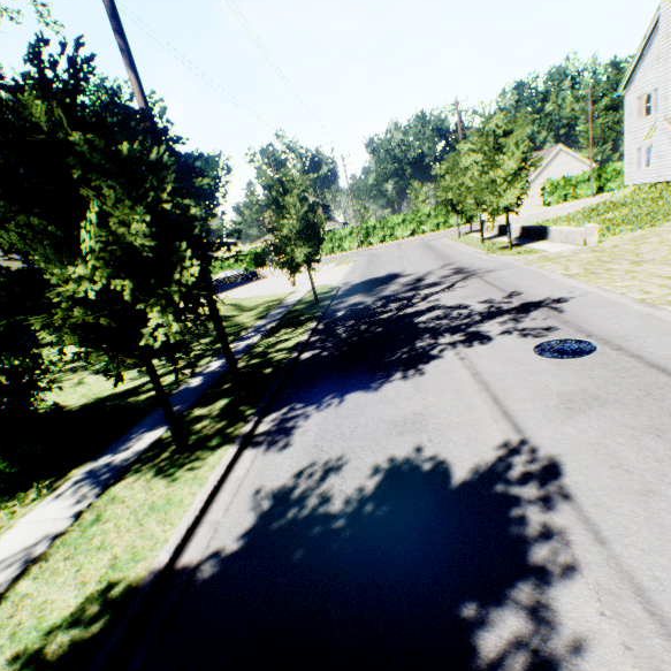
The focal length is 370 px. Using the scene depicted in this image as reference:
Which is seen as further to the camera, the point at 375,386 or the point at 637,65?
the point at 637,65

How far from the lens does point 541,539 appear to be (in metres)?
3.56

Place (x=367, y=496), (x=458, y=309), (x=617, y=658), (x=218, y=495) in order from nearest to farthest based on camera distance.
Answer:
(x=617, y=658) < (x=367, y=496) < (x=218, y=495) < (x=458, y=309)

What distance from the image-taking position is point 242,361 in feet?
38.3

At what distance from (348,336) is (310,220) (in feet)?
23.7

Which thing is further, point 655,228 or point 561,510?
point 655,228

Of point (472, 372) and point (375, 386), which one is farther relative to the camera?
point (375, 386)

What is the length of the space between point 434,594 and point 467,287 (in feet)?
42.5

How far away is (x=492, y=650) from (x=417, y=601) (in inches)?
27.5

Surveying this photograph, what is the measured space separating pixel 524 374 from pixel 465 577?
174 inches

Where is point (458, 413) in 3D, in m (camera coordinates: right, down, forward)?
(2.07, 1.31, 6.08)

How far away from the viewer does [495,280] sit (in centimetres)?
1469

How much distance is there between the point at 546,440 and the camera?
4928 millimetres

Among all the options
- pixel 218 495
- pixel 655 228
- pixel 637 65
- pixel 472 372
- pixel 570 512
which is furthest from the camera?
pixel 637 65

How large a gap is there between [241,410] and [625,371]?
7.36m

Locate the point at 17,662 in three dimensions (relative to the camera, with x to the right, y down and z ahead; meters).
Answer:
(-3.06, 3.16, 3.61)

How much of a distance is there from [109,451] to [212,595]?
5033mm

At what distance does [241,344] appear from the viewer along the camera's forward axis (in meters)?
13.9

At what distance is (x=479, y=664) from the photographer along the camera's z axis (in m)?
2.72

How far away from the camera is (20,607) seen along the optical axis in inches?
168

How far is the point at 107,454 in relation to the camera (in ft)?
25.0

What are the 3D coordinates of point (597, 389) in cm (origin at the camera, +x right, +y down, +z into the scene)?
(425, 87, 578)

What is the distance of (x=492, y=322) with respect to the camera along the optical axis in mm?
9956
